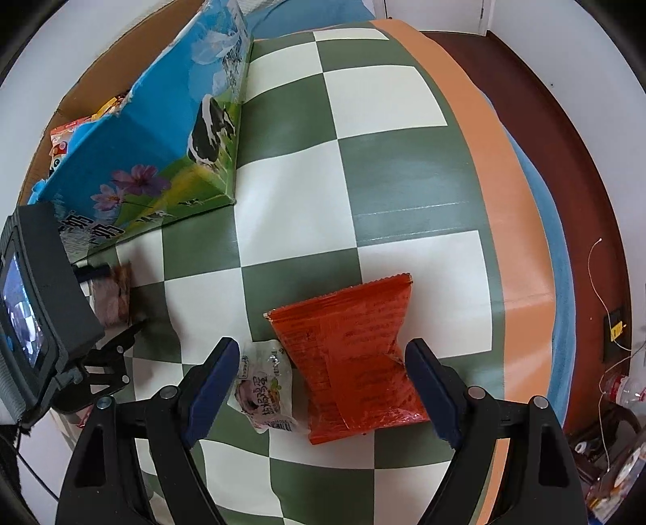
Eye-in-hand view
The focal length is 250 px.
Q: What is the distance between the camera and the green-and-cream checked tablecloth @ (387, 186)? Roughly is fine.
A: 14 centimetres.
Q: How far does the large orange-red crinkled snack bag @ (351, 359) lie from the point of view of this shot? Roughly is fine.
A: 12 centimetres.
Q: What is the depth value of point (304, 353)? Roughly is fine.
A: 13 centimetres.
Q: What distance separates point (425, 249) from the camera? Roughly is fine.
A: 14 centimetres.
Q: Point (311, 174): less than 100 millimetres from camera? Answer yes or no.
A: No.
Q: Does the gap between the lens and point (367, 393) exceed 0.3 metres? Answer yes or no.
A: No.
